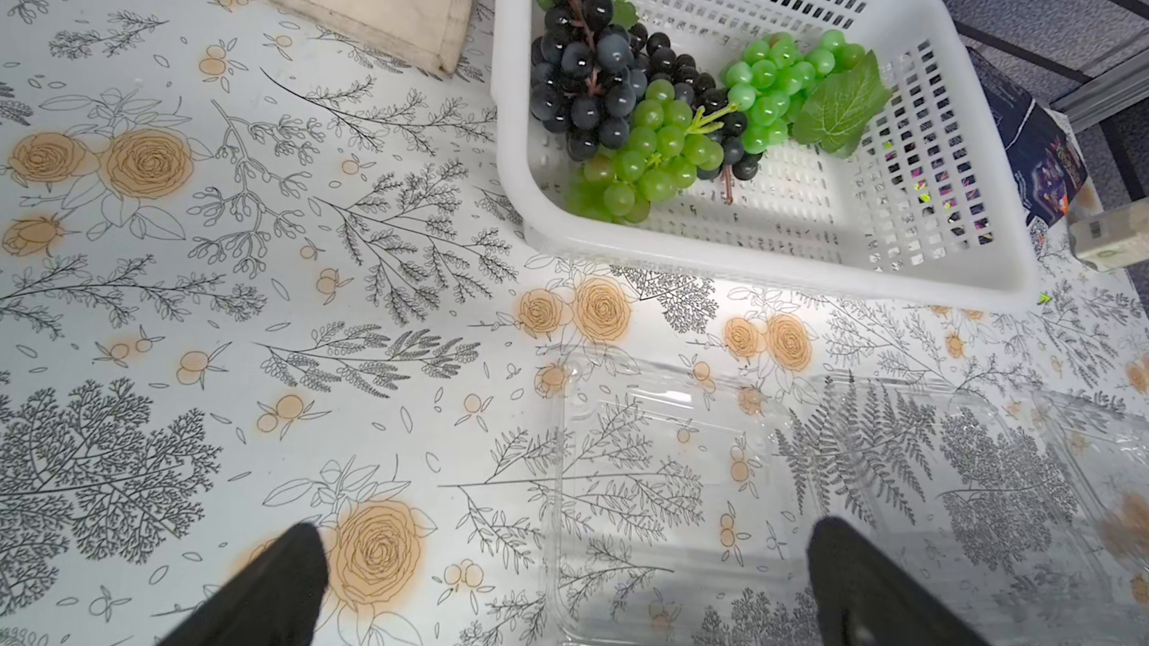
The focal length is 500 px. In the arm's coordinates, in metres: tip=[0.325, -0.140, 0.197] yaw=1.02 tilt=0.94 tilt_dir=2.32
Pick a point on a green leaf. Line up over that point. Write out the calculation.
Green leaf: pixel (851, 96)
Spot straight below the gripper: (436, 513)
Gap right in the image ~ 0.270 m
Gap up in the image ~ 0.264 m
Image right, in the arm's axes = (cos(yaw), sin(yaw)) = (cos(1.02), sin(1.02)) = (0.523, 0.852)
Image up, in the arm's axes = (-sin(yaw), cos(yaw)) = (-0.852, 0.523)
Move = gap right * image right + gap up * image up = 0.270 * (0.523, 0.852) + 0.264 * (-0.852, 0.523) = (-0.084, 0.368) m
Target = tip + move = (0.325, -0.140) + (-0.084, 0.368) = (0.241, 0.228) m
Length of the move = sqrt((-0.084)**2 + 0.368**2) = 0.377 m
Already lined up (within 0.02 m)? 0.377 >= 0.02, so no
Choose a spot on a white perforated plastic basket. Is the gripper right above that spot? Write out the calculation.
White perforated plastic basket: pixel (896, 222)
Spot straight below the gripper: (436, 513)
Gap right in the image ~ 0.319 m
Gap up in the image ~ 0.185 m
Image right, in the arm's axes = (cos(yaw), sin(yaw)) = (cos(1.02), sin(1.02)) = (0.523, 0.852)
Image up, in the arm's axes = (-sin(yaw), cos(yaw)) = (-0.852, 0.523)
Move = gap right * image right + gap up * image up = 0.319 * (0.523, 0.852) + 0.185 * (-0.852, 0.523) = (0.009, 0.369) m
Target = tip + move = (0.325, -0.140) + (0.009, 0.369) = (0.334, 0.229) m
Length of the move = sqrt(0.009**2 + 0.369**2) = 0.369 m
Lined up (within 0.02 m)? 0.369 >= 0.02, so no
